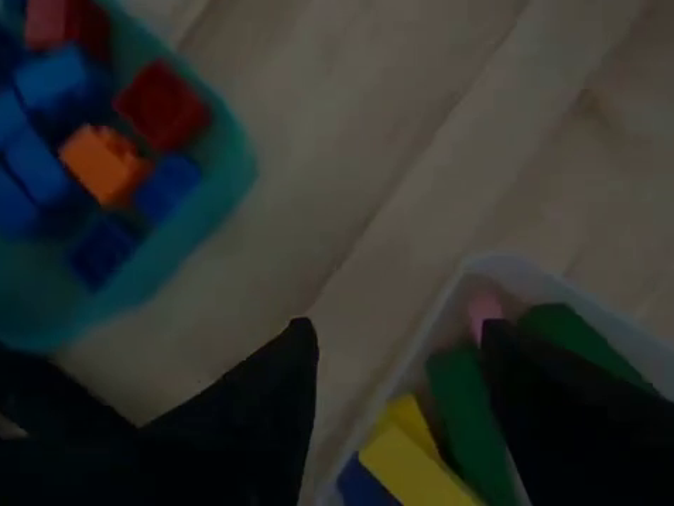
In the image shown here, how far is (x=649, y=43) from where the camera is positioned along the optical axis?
0.220 meters

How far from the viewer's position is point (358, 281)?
23.4cm

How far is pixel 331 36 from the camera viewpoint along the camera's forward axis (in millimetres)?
237

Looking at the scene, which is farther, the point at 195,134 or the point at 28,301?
the point at 195,134

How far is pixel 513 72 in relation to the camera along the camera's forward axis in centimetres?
22.7

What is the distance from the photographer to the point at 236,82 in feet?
0.792

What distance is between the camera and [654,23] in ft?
0.722

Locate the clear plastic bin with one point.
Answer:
[615,351]

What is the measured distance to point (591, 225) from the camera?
0.223 m

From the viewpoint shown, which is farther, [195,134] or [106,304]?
[195,134]

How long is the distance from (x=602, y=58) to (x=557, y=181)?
0.066 m

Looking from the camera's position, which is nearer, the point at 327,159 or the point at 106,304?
the point at 106,304

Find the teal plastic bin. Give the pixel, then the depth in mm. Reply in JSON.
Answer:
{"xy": [175, 224], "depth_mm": 219}

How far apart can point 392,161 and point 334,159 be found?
30mm

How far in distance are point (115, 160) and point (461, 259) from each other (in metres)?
0.171

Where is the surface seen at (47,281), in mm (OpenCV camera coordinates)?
(-141, 14, 229)

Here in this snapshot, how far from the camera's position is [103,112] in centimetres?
23.6

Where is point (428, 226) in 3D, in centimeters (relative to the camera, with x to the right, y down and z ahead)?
(4.7, -1.3, 23.1)

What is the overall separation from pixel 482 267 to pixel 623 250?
71 mm
